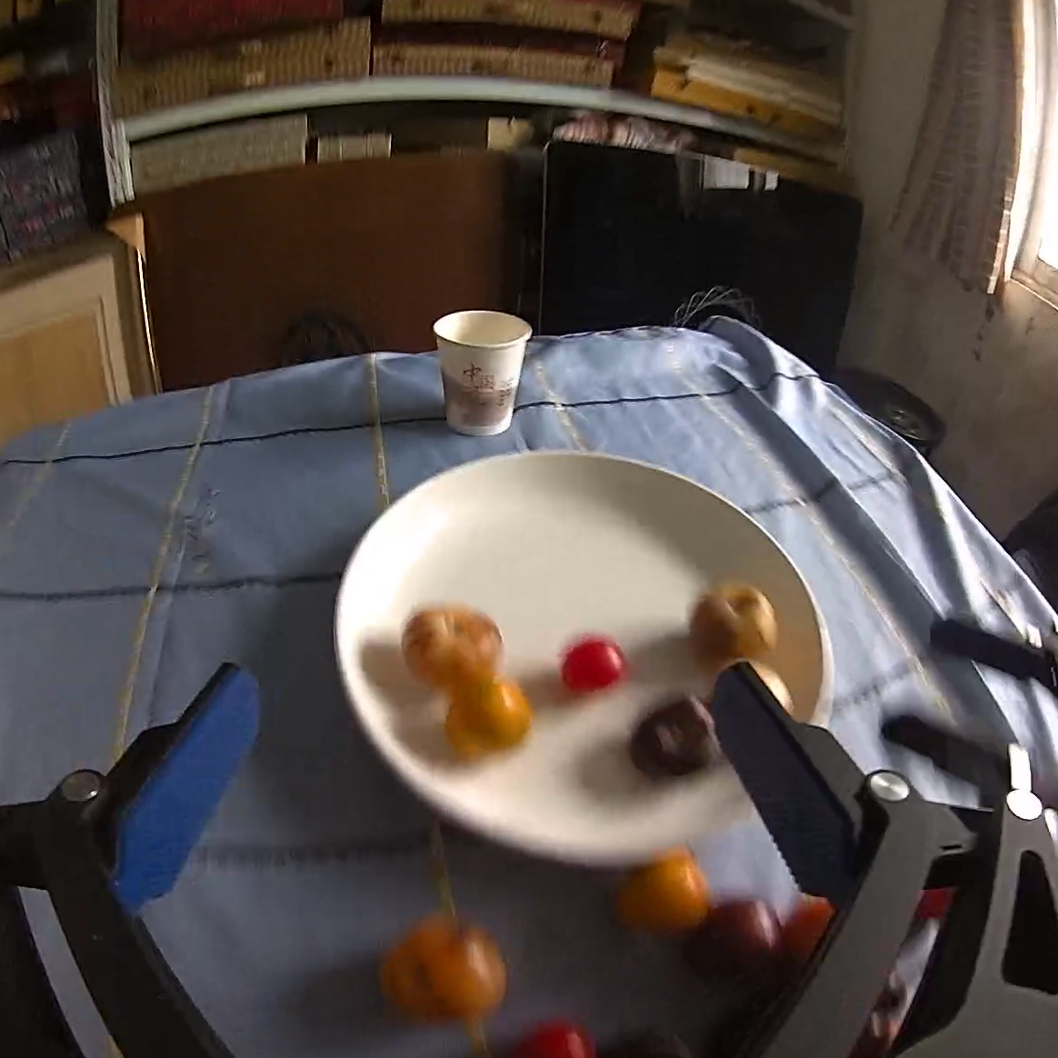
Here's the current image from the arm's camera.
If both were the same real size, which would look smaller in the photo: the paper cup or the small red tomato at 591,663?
the paper cup
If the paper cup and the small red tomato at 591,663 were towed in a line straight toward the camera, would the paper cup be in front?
no
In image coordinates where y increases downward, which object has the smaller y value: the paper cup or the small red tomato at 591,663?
the paper cup
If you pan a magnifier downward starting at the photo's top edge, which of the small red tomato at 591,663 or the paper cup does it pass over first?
the paper cup
